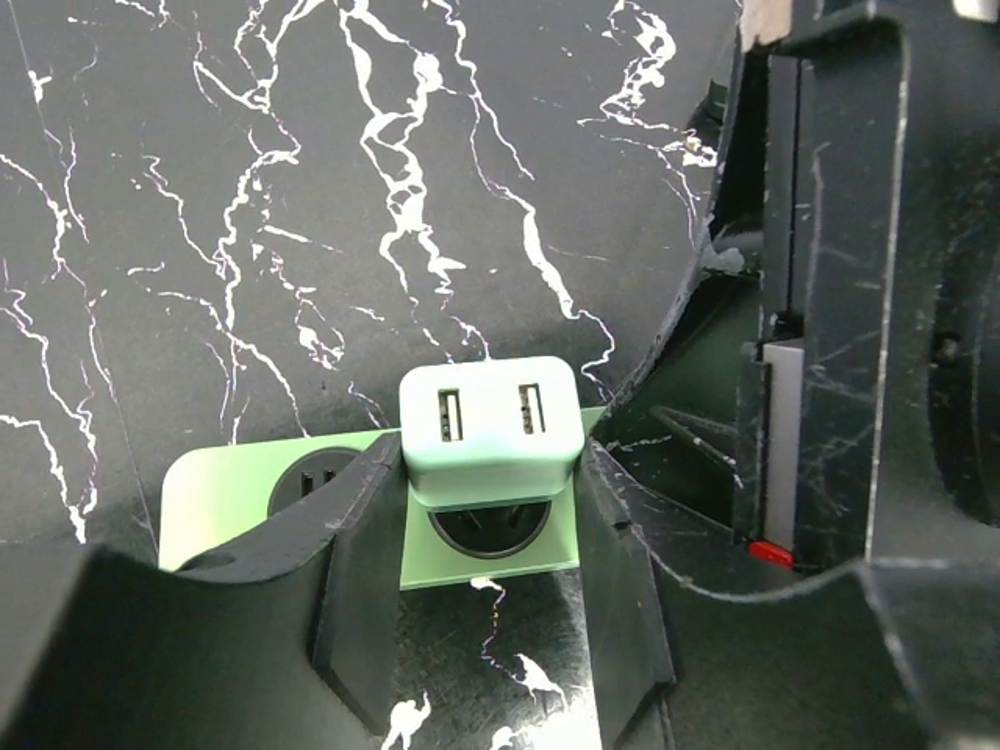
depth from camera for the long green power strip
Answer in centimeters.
17.1 centimetres

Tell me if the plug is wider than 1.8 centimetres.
yes

